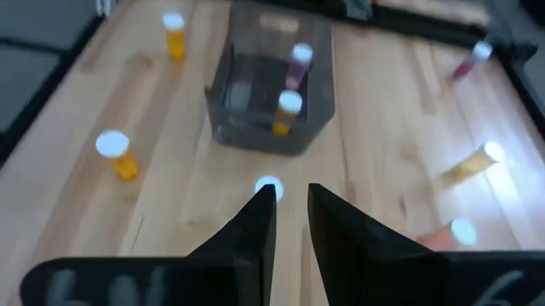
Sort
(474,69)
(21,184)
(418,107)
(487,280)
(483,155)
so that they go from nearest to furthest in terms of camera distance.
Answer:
(487,280)
(21,184)
(483,155)
(418,107)
(474,69)

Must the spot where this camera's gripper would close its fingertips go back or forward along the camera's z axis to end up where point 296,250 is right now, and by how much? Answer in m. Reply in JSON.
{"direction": "forward", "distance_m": 0.179}

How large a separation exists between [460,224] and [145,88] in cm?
39.9

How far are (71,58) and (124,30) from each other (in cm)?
9.1

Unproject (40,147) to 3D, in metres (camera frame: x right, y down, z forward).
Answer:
(-0.253, -0.004, 0.300)

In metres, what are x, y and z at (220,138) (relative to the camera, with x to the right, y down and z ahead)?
(-0.062, -0.016, 0.331)

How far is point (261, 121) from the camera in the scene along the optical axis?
0.944ft

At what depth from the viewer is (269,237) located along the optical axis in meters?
0.069

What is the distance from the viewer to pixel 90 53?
0.387 metres

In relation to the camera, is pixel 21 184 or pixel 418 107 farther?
pixel 418 107

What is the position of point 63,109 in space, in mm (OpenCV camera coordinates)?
(-252, -51, 331)

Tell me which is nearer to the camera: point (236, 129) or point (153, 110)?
point (236, 129)

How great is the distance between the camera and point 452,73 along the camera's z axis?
50.9 centimetres

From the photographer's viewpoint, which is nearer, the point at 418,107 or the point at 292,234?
the point at 292,234

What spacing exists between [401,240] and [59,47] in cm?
48.7

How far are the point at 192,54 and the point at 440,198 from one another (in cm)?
40.2

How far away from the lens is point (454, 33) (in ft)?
1.830

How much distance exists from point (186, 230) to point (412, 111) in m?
0.374

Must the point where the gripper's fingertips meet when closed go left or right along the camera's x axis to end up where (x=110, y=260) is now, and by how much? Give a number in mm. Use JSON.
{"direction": "left", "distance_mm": 31}

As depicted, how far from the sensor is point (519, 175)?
1.306 feet

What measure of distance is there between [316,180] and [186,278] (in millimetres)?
311

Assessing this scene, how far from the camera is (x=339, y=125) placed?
0.393m

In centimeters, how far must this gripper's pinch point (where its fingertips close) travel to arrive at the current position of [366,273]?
5.1

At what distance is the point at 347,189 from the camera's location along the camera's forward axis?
0.338 metres

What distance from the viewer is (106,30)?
0.418 m

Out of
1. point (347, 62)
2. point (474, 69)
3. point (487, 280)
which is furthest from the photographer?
point (474, 69)

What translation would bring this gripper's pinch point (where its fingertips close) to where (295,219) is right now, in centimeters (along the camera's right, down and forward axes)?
(1.6, 5.7, 19.7)
